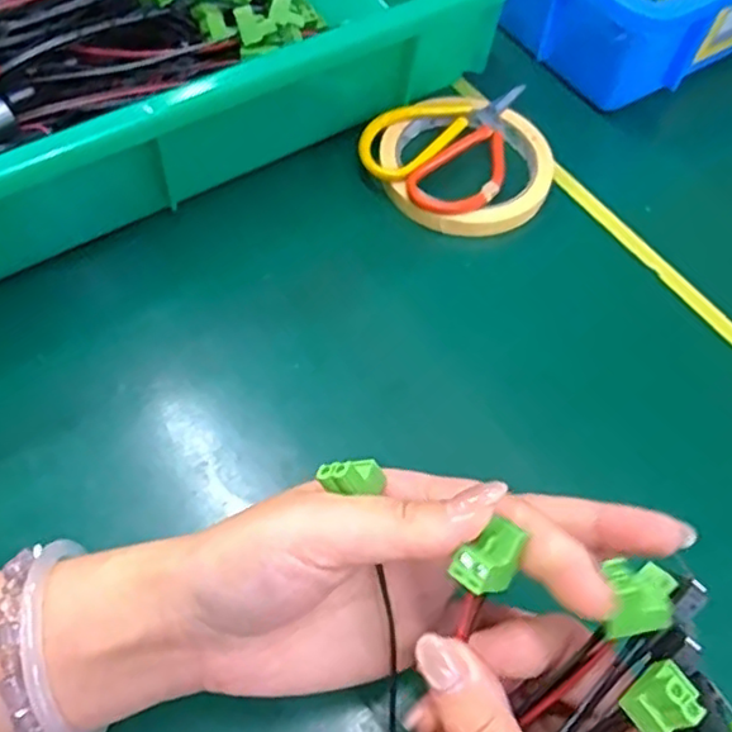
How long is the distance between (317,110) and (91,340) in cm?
16.7

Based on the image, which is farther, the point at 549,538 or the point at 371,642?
the point at 371,642

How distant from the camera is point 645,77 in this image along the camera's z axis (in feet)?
1.432

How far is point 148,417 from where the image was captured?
13.25 inches

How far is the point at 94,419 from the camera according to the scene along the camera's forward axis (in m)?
0.335

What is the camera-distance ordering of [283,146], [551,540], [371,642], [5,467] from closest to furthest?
[551,540], [371,642], [5,467], [283,146]

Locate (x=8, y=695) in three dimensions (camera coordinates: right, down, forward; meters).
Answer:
(-0.105, 0.097, 0.218)

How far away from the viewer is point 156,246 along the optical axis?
37.4 cm

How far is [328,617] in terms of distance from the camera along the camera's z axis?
224 mm

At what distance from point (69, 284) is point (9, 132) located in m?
0.075

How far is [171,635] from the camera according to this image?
0.216 m

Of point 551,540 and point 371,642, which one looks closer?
point 551,540

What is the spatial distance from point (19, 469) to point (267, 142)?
20.6 centimetres

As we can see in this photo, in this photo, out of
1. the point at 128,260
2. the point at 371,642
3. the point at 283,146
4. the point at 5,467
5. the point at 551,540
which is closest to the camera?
the point at 551,540

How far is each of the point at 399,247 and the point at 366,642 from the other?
0.733 ft

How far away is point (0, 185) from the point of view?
1.007ft

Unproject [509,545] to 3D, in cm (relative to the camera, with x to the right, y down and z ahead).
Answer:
(3.7, 4.6, 19.1)

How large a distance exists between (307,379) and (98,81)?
0.171 m

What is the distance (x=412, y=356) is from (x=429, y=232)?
7.7cm

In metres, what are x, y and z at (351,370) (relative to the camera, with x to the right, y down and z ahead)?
(-0.007, 0.002, 0.357)

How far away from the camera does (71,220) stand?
1.187 ft

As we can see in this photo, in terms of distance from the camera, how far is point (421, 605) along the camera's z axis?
230 mm

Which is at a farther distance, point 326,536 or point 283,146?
point 283,146
